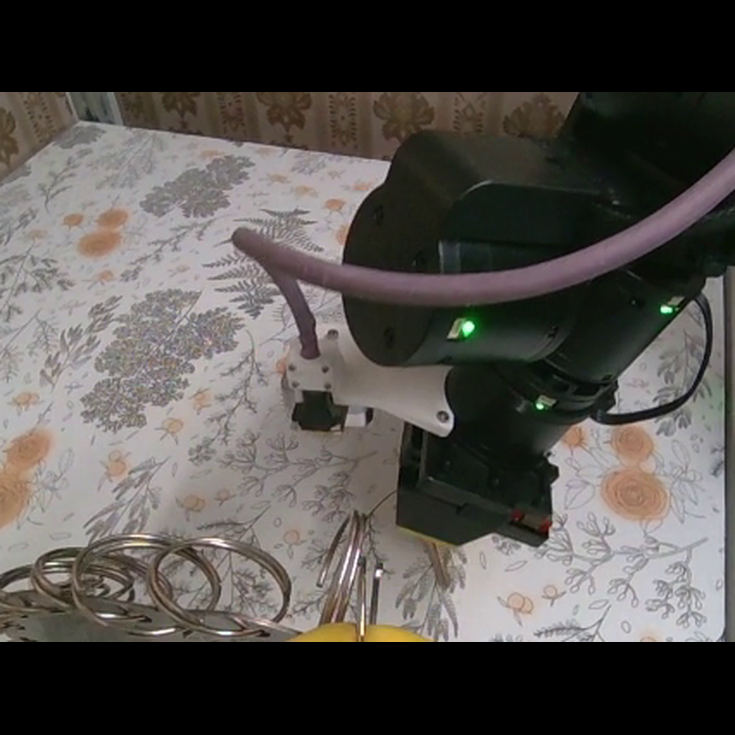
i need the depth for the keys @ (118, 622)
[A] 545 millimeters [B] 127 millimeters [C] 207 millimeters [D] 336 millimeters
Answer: [B]
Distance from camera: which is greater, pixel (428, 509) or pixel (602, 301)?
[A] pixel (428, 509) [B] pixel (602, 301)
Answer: [A]
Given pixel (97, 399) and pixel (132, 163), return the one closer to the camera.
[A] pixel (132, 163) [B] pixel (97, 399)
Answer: [B]
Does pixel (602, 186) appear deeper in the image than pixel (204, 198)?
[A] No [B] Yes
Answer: [A]
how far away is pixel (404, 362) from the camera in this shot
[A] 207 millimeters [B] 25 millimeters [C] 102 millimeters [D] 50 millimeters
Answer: [A]
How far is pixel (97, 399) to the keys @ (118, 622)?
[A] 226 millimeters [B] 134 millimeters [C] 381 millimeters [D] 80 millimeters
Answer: [C]
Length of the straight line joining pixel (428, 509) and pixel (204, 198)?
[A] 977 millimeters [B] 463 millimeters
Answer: [B]
